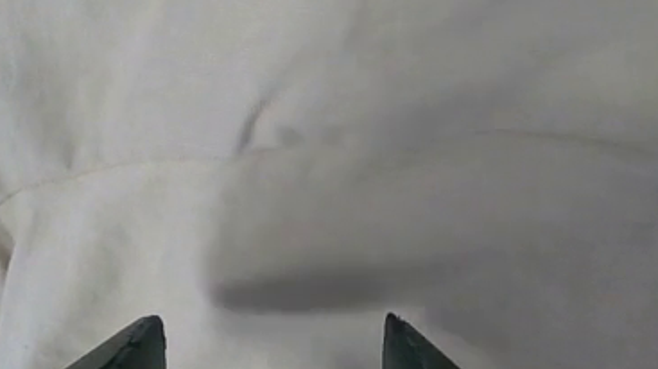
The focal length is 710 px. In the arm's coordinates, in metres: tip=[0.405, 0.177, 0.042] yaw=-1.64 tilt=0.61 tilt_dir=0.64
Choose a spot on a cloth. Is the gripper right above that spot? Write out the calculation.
Cloth: pixel (264, 85)
Spot straight below the gripper: (320, 283)
Error right in the picture: about -0.014 m
Error up in the picture: about 0.047 m
Picture right, in the arm's axes = (cos(yaw), sin(yaw)) = (cos(-1.64), sin(-1.64)) = (-0.069, -0.998)
Picture up, in the arm's axes = (-sin(yaw), cos(yaw)) = (0.998, -0.069)
Move = error right * picture right + error up * picture up = -0.014 * (-0.069, -0.998) + 0.047 * (0.998, -0.069) = (0.048, 0.011) m
New position = tip + move = (0.405, 0.177) + (0.048, 0.011) = (0.453, 0.188) m
Distance to move = sqrt(0.048^2 + 0.011^2) = 0.049 m
Lined up (within 0.02 m)? 0.049 >= 0.02, so no
